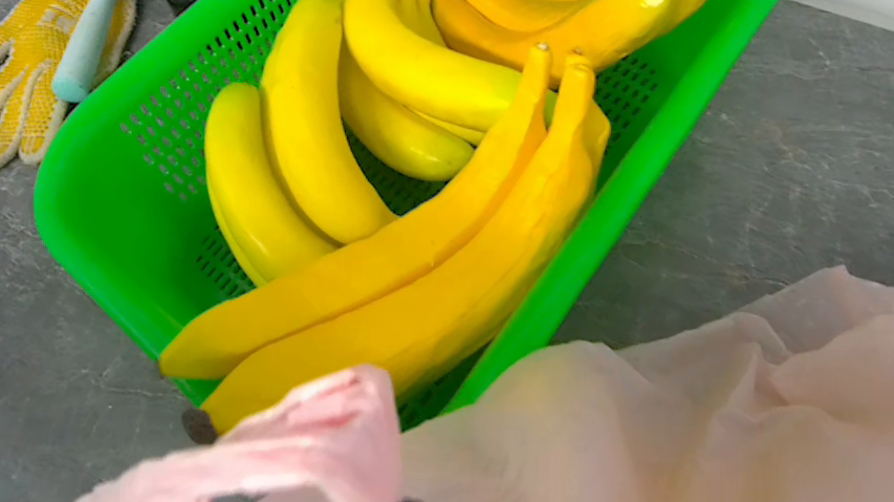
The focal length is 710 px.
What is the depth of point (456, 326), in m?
0.280
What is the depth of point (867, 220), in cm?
37.8
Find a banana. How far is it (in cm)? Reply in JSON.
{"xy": [373, 266], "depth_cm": 30.6}
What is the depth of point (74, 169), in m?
0.354
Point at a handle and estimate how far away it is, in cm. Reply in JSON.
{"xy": [80, 61], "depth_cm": 50.5}
